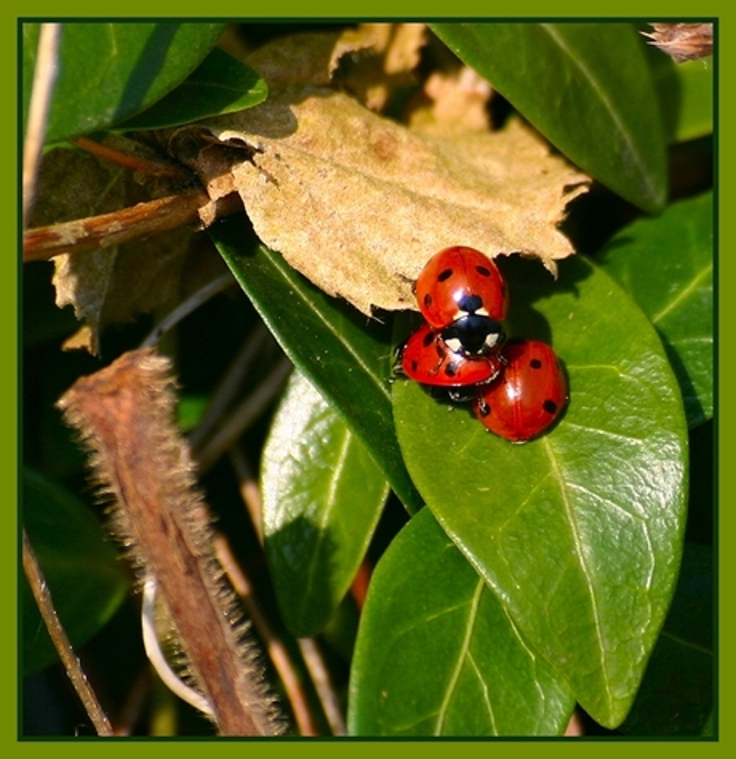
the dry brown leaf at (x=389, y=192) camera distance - 10.7 cm
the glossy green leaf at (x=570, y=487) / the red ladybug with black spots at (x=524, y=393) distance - 0.6 cm
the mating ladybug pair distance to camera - 10.6 cm
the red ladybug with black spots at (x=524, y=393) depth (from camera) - 10.0 cm
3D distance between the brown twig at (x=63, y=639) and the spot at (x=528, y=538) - 2.8 cm
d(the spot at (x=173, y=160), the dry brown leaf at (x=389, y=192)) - 1.4 cm
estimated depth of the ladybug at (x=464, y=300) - 10.2 cm
